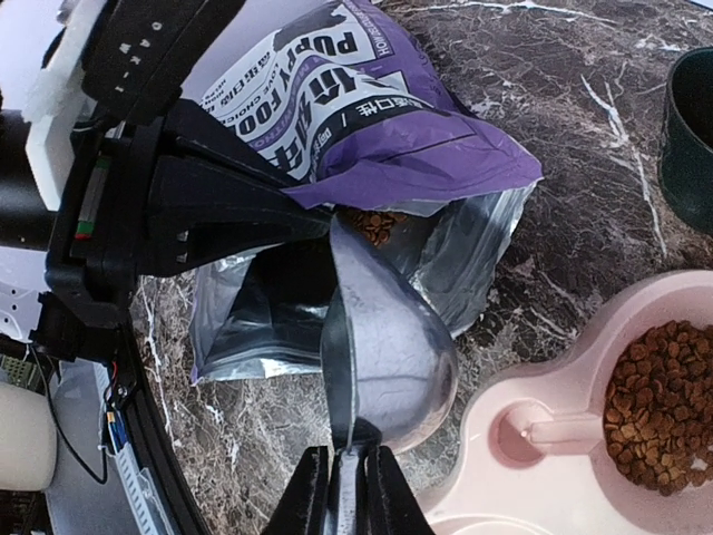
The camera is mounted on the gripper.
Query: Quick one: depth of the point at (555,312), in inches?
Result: 8.5 in
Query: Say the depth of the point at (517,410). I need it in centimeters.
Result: 16.6 cm
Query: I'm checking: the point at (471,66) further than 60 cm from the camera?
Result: No
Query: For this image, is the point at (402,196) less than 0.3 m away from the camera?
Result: Yes
